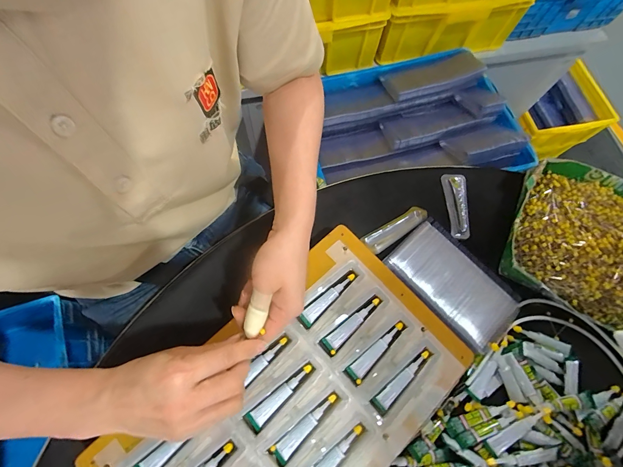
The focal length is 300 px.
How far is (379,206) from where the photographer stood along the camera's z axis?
1.471 ft

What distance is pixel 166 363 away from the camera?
0.778 ft

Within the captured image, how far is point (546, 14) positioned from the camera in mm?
795

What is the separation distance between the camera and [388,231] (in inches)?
17.01

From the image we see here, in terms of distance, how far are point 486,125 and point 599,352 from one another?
19.71 inches

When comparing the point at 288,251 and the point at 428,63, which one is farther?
the point at 428,63

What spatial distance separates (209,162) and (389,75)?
64.0 centimetres

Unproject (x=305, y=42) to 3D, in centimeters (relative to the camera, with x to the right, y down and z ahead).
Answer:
(-0.6, -18.3, 28.8)

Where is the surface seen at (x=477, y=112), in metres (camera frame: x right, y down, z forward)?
(0.395, -0.286, 0.710)

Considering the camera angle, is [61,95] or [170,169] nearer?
[61,95]

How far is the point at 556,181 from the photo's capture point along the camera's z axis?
44.9cm

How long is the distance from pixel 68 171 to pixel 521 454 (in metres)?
0.511

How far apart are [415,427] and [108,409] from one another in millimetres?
298

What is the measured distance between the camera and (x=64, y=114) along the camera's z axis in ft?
0.541

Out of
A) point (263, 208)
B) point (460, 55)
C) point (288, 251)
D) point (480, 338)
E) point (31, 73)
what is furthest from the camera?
point (460, 55)

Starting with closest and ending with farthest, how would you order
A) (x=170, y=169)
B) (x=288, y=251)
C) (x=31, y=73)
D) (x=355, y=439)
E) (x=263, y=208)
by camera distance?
1. (x=31, y=73)
2. (x=170, y=169)
3. (x=288, y=251)
4. (x=355, y=439)
5. (x=263, y=208)

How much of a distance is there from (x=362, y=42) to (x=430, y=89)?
0.648 feet

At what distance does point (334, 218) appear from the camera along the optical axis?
432 mm

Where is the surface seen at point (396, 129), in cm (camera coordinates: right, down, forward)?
(20.2, -24.7, 71.2)

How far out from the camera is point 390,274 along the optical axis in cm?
37.9

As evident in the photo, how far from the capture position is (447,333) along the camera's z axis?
0.364 metres

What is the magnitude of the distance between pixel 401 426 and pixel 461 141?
60.1 centimetres

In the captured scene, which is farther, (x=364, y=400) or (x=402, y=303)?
(x=402, y=303)
